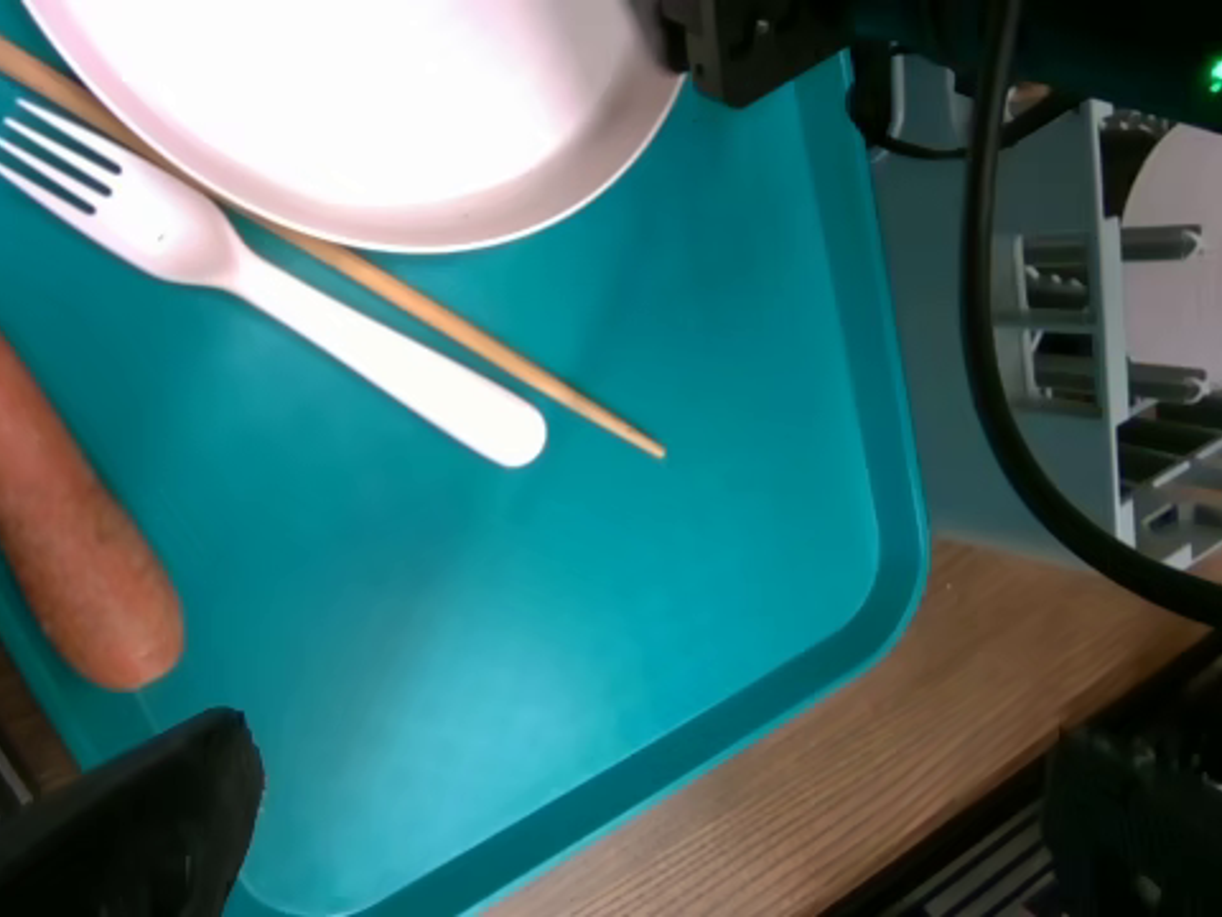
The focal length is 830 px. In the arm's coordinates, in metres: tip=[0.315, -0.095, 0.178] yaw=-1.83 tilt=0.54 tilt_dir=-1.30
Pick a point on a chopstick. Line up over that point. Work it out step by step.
Chopstick: at (31, 72)
Spot straight below the gripper: (375, 466)
Offset right in the image ≈ -0.076 m
Offset up in the image ≈ 0.104 m
Image right, in the arm's axes = (cos(yaw), sin(yaw)) = (cos(-1.83), sin(-1.83)) = (-0.256, -0.967)
Image up, in the arm's axes = (-sin(yaw), cos(yaw)) = (0.967, -0.256)
Move = offset right * image right + offset up * image up = -0.076 * (-0.256, -0.967) + 0.104 * (0.967, -0.256) = (0.120, 0.047) m
New position = tip + move = (0.315, -0.095) + (0.120, 0.047) = (0.435, -0.048) m
Distance to move = sqrt(0.120^2 + 0.047^2) = 0.129 m
Already lined up (within 0.02 m)? 0.129 >= 0.02, so no
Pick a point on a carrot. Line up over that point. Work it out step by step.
Carrot: at (95, 584)
Spot straight below the gripper: (375, 466)
Offset right in the image ≈ -0.072 m
Offset up in the image ≈ -0.019 m
Image right, in the arm's axes = (cos(yaw), sin(yaw)) = (cos(-1.83), sin(-1.83)) = (-0.256, -0.967)
Image up, in the arm's axes = (-sin(yaw), cos(yaw)) = (0.967, -0.256)
Move = offset right * image right + offset up * image up = -0.072 * (-0.256, -0.967) + (-0.019) * (0.967, -0.256) = (0.000, 0.074) m
New position = tip + move = (0.315, -0.095) + (0.000, 0.074) = (0.315, -0.021) m
Distance to move = sqrt(0.000^2 + 0.074^2) = 0.074 m
Already lined up (within 0.02 m)? 0.074 >= 0.02, so no
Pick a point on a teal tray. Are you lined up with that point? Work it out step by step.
Teal tray: at (495, 640)
Spot straight below the gripper: (375, 466)
Offset right in the image ≈ 0.037 m
Offset up in the image ≈ -0.064 m
Image right, in the arm's axes = (cos(yaw), sin(yaw)) = (cos(-1.83), sin(-1.83)) = (-0.256, -0.967)
Image up, in the arm's axes = (-sin(yaw), cos(yaw)) = (0.967, -0.256)
Move = offset right * image right + offset up * image up = 0.037 * (-0.256, -0.967) + (-0.064) * (0.967, -0.256) = (-0.071, -0.019) m
New position = tip + move = (0.315, -0.095) + (-0.071, -0.019) = (0.244, -0.114) m
Distance to move = sqrt((-0.071)^2 + (-0.019)^2) = 0.073 m
Lined up (within 0.02 m)? 0.073 >= 0.02, so no
